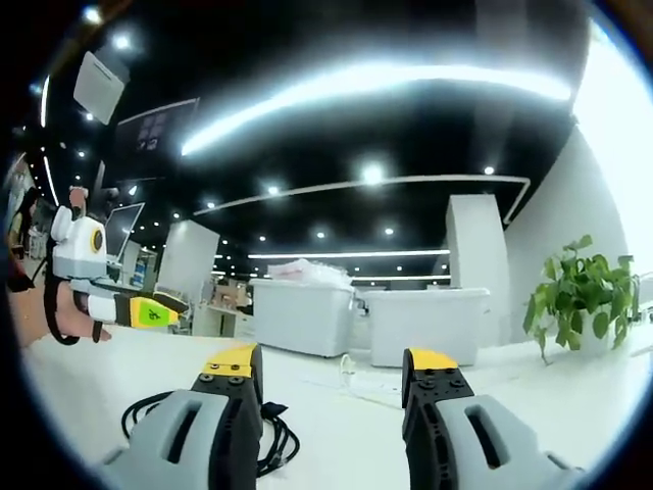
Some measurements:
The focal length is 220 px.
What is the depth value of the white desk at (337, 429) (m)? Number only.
0.20

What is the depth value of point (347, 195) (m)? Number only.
3.66

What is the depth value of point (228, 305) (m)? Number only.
3.97

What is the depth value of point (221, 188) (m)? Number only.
3.62

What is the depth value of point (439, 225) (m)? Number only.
4.09

